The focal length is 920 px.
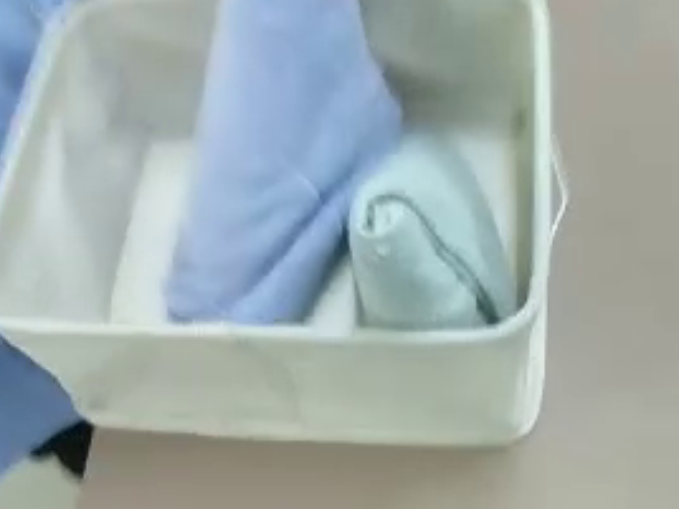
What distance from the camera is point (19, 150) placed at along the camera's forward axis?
48.5 centimetres

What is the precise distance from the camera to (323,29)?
46.8cm

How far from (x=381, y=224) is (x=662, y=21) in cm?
38.8

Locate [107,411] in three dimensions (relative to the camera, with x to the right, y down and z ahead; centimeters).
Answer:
(-13.7, 9.1, 52.3)

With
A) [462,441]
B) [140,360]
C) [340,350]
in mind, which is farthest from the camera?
[462,441]

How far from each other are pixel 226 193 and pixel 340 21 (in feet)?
0.360

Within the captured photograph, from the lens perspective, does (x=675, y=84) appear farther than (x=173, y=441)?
Yes

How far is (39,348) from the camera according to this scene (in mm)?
439

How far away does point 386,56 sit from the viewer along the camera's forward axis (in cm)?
54.5

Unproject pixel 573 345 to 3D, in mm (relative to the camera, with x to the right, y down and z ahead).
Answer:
(136, 53, 521)

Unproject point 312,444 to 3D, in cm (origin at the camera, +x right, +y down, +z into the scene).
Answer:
(-1.6, 10.8, 51.5)

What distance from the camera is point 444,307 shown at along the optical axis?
395 millimetres

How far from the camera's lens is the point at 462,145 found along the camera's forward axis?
0.589m

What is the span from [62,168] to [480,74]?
0.258 metres

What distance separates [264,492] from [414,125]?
0.256 meters

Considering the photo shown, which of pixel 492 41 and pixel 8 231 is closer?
pixel 8 231

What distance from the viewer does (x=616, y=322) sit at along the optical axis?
52.4cm

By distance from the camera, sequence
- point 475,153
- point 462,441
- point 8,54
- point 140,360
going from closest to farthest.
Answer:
1. point 140,360
2. point 462,441
3. point 475,153
4. point 8,54

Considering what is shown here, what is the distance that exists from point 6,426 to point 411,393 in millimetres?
415

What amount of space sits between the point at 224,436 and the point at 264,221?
0.421 feet

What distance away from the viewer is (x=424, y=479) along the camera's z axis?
1.623 feet

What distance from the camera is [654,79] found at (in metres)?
0.607

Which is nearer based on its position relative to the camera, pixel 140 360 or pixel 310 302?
pixel 140 360
